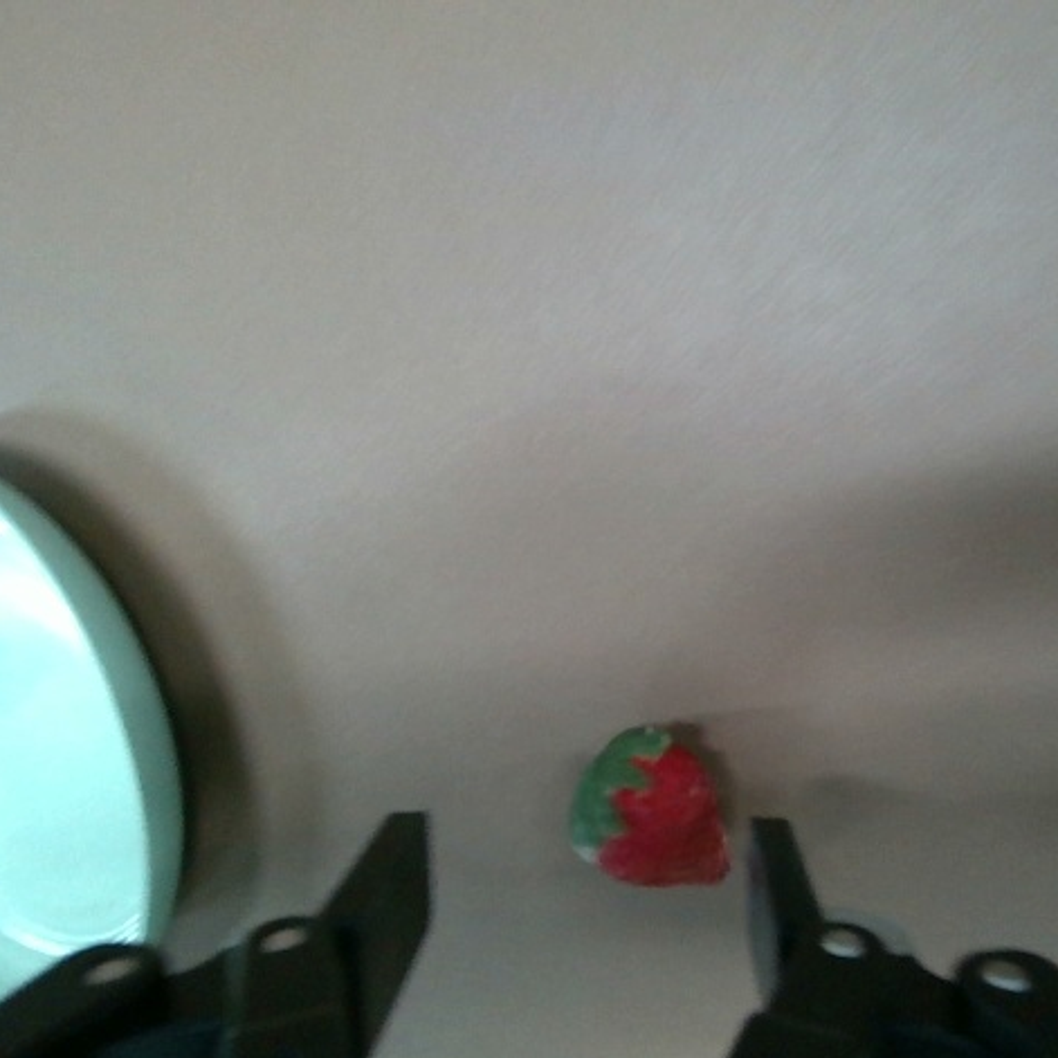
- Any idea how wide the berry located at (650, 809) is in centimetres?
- 3.2 centimeters
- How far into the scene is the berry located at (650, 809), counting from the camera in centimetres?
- 17.2 centimeters
